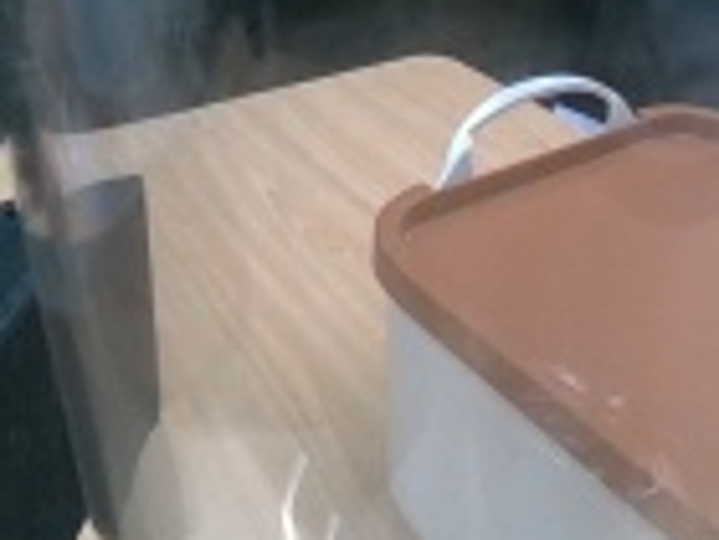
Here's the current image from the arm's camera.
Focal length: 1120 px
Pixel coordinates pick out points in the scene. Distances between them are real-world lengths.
What is the Euclidean distance between the point at 192,398 and the point at 505,110?
Answer:
1 inch
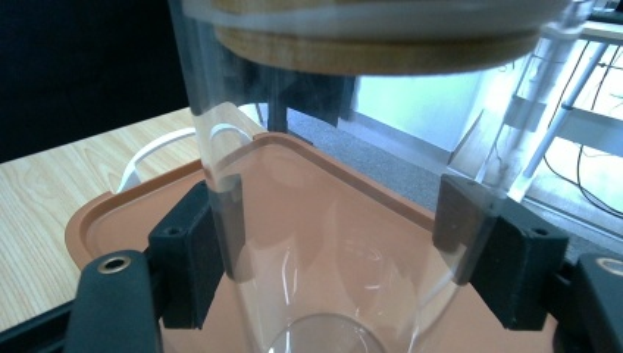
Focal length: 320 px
What is the Euclidean distance between the point at 132,74 and the point at 53,153?
Answer:
33 inches
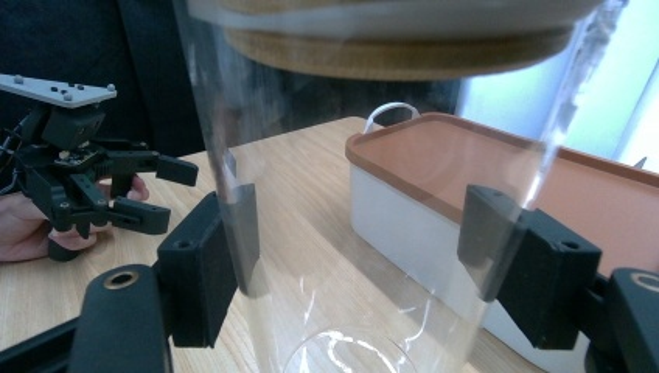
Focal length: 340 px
What is the Euclidean distance between the point at 313,275 and the point at 42,219?
Answer:
13 inches
